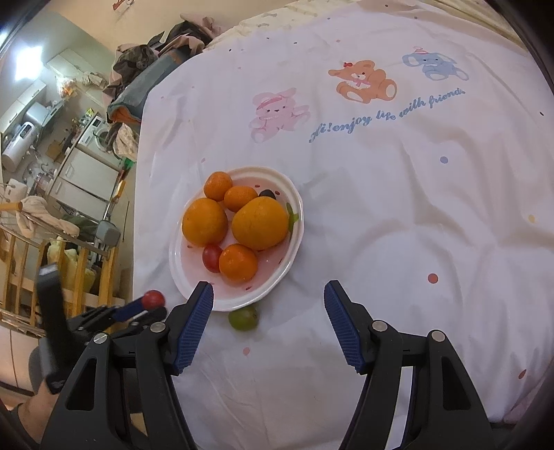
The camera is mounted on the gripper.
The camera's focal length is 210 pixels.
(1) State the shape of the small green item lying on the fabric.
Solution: Round
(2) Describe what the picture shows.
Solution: Black robot grippers reach over a white fabric printed with cartoon animals, where a white dish holds orange, yellow and red fruit and a small green one lies beside it.
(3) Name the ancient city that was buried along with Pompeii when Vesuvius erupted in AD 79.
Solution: Herculaneum was buried along with Pompeii.
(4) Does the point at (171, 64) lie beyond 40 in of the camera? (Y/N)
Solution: N
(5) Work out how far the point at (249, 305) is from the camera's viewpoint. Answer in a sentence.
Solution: In camera coordinates, the point at (249, 305) has a depth of 8.6 in.
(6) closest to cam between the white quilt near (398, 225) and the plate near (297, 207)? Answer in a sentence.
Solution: Comparing the white quilt near (398, 225) with the plate near (297, 207), the nearer to the camera is the white quilt.
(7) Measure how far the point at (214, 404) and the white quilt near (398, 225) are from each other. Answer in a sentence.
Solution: The Euclidean distance from the point at (214, 404) to the white quilt near (398, 225) measures 11.1 in.
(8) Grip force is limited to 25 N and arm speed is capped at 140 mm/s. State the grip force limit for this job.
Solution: 25 N
